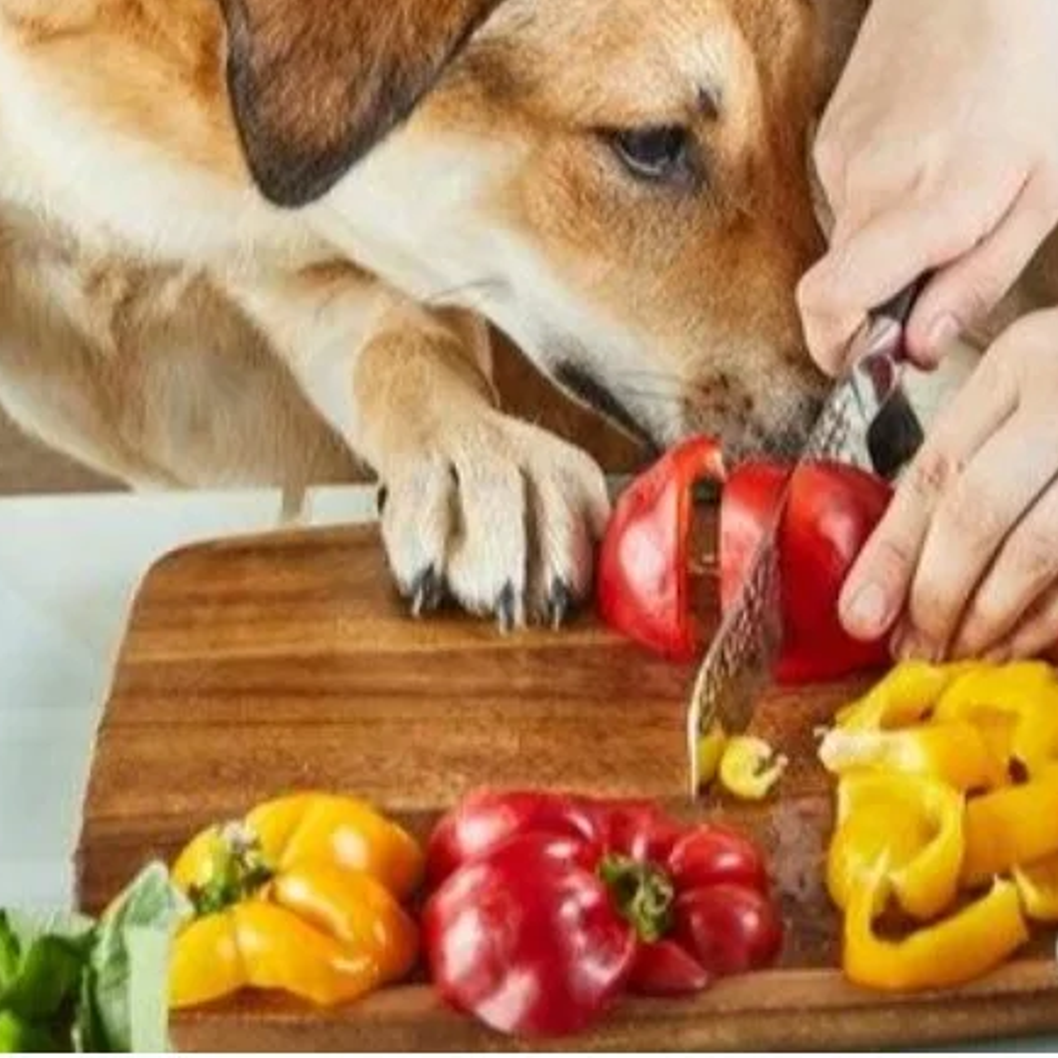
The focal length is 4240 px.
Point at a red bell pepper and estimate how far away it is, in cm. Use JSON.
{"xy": [583, 908], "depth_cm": 111.6}
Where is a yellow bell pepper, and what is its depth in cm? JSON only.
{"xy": [296, 903], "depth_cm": 112.9}
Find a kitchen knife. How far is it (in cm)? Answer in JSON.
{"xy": [759, 581], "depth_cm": 125.6}
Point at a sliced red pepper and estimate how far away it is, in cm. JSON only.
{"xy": [739, 530], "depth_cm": 130.5}
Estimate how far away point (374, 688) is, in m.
1.27
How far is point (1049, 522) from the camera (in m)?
1.23
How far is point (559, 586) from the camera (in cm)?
130.8
